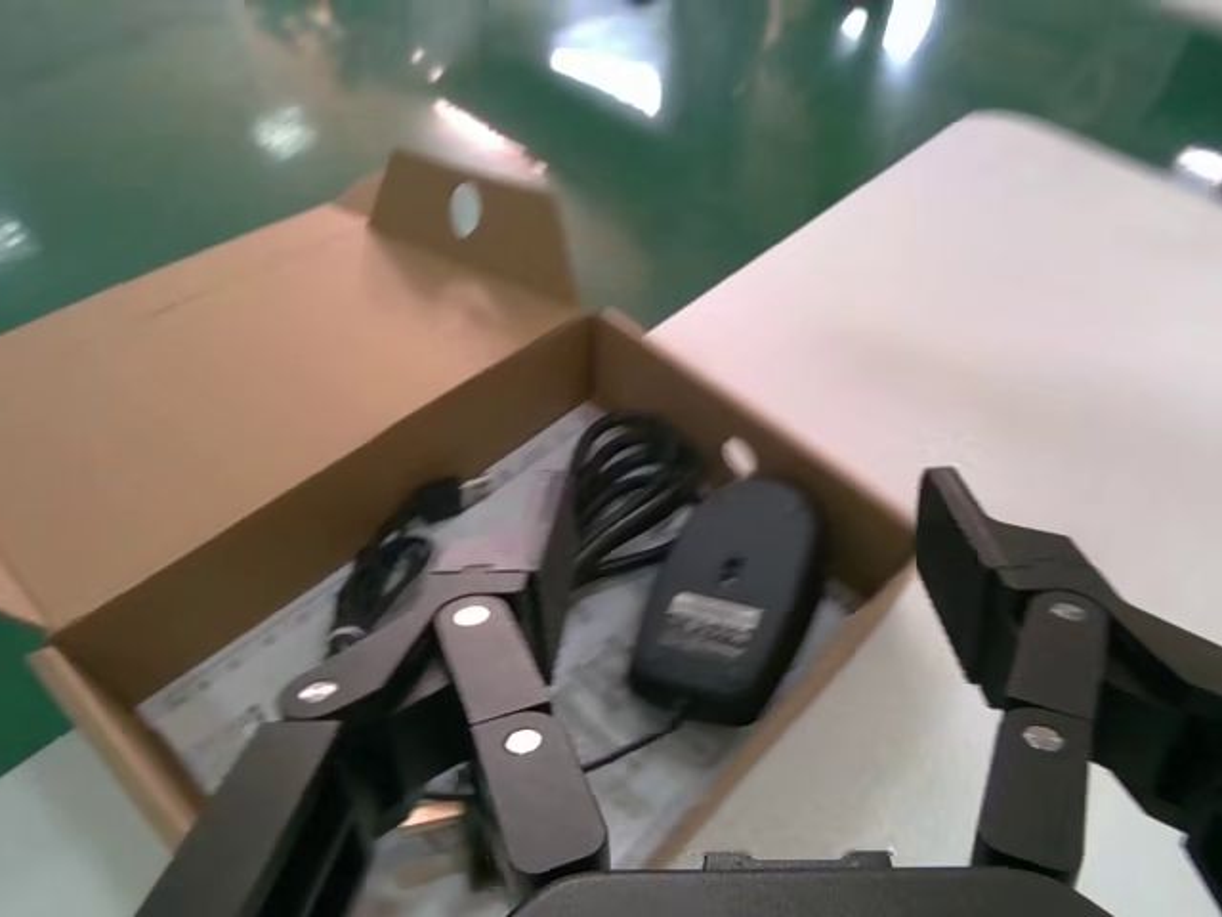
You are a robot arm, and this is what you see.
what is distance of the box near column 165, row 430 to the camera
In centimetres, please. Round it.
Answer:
About 32 cm from the camera.
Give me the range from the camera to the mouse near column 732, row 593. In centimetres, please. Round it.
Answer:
Roughly 30 cm.
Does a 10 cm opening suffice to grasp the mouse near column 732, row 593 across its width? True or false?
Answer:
true
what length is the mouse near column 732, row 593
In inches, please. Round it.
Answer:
Looks like 4 in.
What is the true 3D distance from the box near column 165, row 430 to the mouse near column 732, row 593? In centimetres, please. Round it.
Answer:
Looks like 22 cm.
